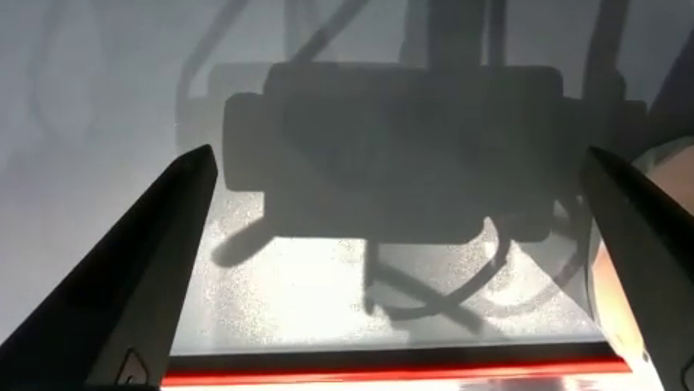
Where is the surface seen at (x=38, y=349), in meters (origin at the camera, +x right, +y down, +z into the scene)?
(-0.046, 0.023, 0.073)

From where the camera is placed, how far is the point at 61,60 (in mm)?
146

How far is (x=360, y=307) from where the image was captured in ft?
0.529

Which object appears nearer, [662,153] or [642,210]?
[642,210]

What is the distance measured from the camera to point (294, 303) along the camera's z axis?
0.531 ft

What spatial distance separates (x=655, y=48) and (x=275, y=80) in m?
0.116

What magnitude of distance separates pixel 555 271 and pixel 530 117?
0.052 meters

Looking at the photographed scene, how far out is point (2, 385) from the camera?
0.068 m

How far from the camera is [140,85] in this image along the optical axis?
147mm

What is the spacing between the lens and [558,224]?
0.500 ft

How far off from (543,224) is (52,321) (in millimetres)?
135

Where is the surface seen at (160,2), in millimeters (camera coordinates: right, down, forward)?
(-55, -58, 141)

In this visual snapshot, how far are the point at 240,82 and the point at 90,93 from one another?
47 mm

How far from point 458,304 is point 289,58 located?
0.317ft

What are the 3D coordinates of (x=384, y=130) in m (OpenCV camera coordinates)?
(0.012, -0.020, 0.148)

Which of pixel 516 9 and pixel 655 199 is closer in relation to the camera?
pixel 655 199

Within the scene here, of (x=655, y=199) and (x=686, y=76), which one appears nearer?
(x=655, y=199)

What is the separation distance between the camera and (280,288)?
0.161m

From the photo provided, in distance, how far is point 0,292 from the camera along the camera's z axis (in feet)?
0.536

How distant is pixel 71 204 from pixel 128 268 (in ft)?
0.273

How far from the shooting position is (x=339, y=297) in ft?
0.528
